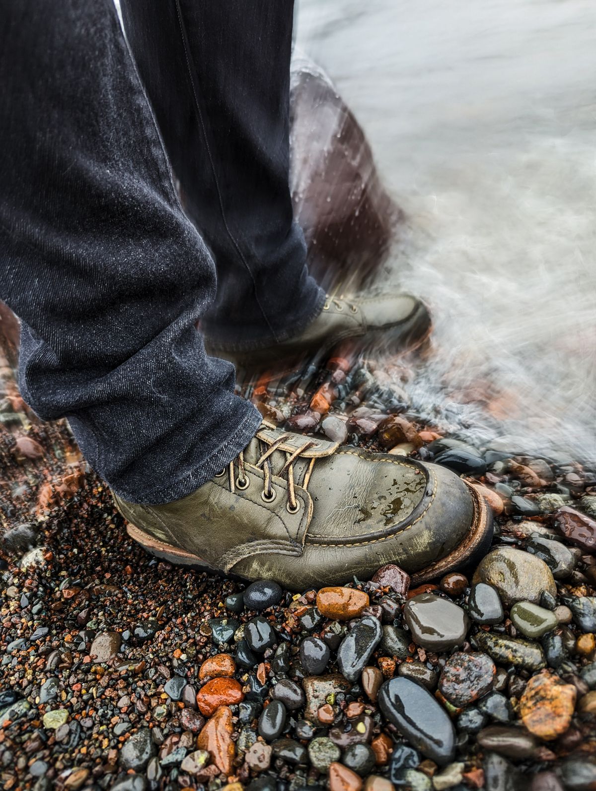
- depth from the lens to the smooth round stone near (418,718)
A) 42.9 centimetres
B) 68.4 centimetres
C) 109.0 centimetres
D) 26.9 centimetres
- A
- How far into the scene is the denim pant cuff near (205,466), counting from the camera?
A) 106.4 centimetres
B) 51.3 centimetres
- B
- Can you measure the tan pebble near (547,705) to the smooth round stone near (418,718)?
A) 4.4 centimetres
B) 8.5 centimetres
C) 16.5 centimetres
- B
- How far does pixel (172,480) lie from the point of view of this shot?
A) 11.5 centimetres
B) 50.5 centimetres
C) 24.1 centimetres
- B
